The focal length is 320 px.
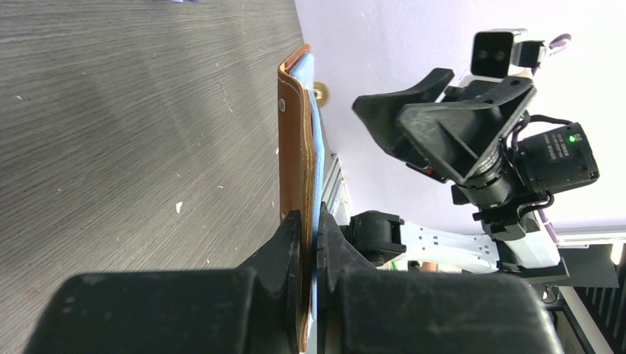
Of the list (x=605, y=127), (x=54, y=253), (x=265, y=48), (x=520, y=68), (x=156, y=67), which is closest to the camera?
(x=54, y=253)

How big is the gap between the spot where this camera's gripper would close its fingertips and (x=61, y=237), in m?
0.146

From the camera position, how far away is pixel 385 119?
0.926 ft

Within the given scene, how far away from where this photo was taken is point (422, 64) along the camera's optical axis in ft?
2.199

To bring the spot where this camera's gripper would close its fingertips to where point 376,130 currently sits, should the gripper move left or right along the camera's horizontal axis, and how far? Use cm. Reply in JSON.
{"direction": "right", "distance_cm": 5.9}

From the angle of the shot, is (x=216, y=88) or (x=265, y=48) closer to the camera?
(x=216, y=88)

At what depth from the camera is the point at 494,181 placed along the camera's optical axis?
318mm

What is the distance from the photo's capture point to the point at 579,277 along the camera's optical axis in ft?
2.832

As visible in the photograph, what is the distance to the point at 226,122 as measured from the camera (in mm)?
357

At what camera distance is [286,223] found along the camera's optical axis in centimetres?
12.1

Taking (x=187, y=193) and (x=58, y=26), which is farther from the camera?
(x=187, y=193)

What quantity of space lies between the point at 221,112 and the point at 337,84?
1.397 ft

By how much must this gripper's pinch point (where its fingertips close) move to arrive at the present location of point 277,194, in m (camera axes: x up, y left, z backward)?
(-0.006, 0.048, -0.314)

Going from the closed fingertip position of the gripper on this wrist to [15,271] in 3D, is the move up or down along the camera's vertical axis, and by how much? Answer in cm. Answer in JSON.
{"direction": "down", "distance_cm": 2.9}

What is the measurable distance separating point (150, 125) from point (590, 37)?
770 mm

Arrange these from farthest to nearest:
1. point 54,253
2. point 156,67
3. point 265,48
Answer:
point 265,48, point 156,67, point 54,253

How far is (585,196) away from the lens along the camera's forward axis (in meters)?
0.734

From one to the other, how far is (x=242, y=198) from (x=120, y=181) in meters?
0.161

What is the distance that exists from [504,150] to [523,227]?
108 mm

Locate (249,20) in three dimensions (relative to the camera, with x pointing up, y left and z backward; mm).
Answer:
(220, 89, -443)

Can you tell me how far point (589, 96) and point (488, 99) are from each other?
23.06 inches

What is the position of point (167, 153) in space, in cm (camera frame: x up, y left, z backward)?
(2.0, 12.2, -26.8)

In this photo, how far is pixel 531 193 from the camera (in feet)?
1.102

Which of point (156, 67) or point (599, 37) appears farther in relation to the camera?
point (599, 37)

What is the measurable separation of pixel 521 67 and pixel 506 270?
0.375 metres

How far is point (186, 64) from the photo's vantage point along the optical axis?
1.000 ft

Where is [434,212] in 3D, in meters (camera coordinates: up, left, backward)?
(-0.090, -0.317, -0.831)
